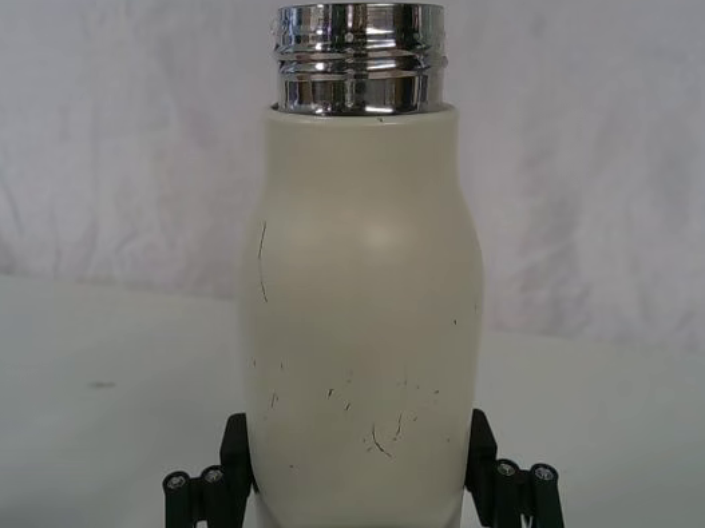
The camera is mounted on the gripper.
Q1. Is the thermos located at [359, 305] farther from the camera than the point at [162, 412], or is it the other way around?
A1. point at [162, 412]

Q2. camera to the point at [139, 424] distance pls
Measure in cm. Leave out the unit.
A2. 32.8

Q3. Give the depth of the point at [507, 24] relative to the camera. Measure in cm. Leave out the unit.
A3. 43.9

